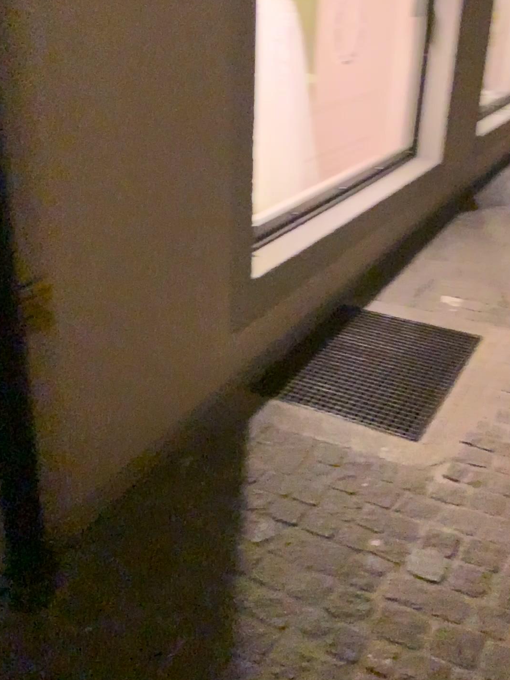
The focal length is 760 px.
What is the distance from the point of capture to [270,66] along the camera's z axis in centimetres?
441

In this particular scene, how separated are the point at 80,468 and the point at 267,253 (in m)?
1.24

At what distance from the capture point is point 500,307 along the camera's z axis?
350cm

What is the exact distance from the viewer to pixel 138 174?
79.0 inches

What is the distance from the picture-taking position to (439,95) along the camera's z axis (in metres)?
4.57

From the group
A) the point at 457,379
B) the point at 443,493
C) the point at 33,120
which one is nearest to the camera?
the point at 33,120

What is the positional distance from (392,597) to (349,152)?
280 cm

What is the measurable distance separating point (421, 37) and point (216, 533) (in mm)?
3423

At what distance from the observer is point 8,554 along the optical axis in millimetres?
1737

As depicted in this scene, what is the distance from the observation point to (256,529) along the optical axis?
2074 millimetres

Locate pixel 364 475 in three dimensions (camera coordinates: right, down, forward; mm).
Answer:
(328, 406, 2307)

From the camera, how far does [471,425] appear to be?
257 centimetres

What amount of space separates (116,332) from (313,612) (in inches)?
34.4

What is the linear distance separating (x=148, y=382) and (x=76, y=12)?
3.50 feet

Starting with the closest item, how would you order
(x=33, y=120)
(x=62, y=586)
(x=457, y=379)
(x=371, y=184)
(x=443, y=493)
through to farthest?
1. (x=33, y=120)
2. (x=62, y=586)
3. (x=443, y=493)
4. (x=457, y=379)
5. (x=371, y=184)

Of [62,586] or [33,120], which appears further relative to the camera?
[62,586]

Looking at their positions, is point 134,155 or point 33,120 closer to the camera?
point 33,120

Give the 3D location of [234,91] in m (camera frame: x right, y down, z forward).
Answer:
(-0.06, -0.79, 2.38)

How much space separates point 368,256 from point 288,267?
90cm

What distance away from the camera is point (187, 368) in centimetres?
250

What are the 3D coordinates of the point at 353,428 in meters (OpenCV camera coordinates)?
(0.33, 0.29, 2.54)

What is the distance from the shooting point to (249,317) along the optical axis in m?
2.89
